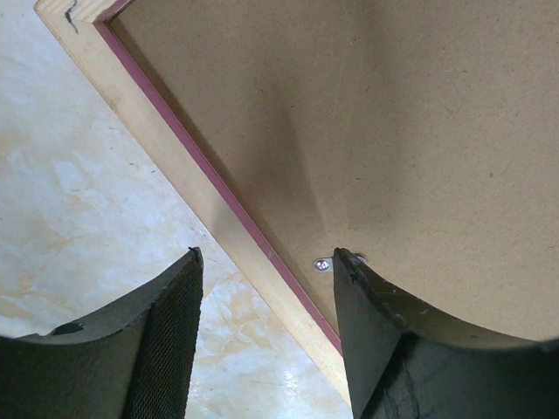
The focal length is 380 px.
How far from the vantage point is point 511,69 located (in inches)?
5.03

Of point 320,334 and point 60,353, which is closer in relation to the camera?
point 60,353

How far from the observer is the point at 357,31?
0.13m

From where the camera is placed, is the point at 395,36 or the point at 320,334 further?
the point at 320,334

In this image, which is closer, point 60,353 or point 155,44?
point 60,353

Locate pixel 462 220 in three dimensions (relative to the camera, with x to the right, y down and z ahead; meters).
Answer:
(0.076, 0.005, 0.159)

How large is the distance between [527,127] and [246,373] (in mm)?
193

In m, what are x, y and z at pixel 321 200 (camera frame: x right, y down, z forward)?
(0.018, -0.004, 0.159)

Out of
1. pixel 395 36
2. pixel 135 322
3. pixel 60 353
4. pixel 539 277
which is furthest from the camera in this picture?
pixel 539 277

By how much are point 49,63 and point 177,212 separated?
81 mm

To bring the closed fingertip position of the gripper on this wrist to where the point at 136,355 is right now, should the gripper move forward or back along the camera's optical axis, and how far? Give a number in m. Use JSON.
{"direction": "back", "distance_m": 0.079}

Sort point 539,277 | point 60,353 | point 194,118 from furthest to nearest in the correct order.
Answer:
point 539,277
point 194,118
point 60,353

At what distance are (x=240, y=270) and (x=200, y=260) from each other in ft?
0.13

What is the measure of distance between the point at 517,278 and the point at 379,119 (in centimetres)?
9.9

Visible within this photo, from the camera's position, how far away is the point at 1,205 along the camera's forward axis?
186mm

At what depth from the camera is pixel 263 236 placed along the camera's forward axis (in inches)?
6.65

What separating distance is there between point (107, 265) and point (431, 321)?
171mm

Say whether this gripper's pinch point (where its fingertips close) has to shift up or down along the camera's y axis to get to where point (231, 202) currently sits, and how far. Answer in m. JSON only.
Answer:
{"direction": "up", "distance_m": 0.022}

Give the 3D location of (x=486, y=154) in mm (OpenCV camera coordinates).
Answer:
(78, -21, 144)

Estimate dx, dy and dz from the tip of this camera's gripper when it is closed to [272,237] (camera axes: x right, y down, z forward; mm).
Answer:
(1, -7, 20)

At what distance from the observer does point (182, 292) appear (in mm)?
108

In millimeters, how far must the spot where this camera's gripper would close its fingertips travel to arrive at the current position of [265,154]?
41

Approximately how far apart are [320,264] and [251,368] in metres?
0.09

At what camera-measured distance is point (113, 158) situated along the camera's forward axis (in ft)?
0.55

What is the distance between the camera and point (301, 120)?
0.14 m

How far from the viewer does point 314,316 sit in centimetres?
18.8

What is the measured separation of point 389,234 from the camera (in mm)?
164
